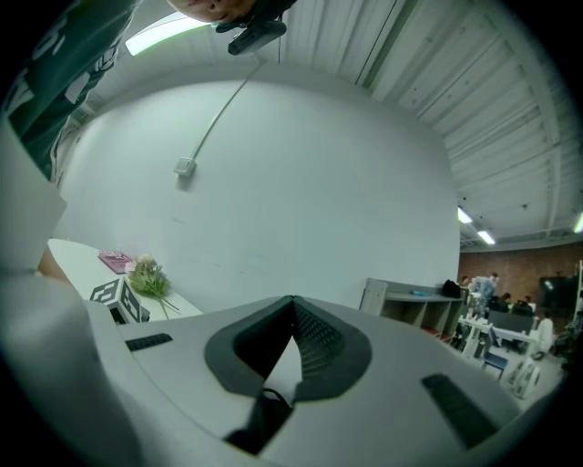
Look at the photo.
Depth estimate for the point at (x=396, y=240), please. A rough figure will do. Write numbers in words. six hundred fifteen millimetres
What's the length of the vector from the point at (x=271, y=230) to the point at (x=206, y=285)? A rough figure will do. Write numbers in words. three hundred seventy-seven millimetres
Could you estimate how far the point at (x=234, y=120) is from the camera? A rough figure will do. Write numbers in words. six hundred twenty-two millimetres
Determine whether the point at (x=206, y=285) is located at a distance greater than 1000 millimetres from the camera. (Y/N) N
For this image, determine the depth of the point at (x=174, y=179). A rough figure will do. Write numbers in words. five hundred fifty-six millimetres
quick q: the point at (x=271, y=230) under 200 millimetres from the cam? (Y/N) N
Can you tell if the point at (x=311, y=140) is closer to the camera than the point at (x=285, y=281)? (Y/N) N
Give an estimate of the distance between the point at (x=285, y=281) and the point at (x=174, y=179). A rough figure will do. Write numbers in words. seven hundred fifty millimetres
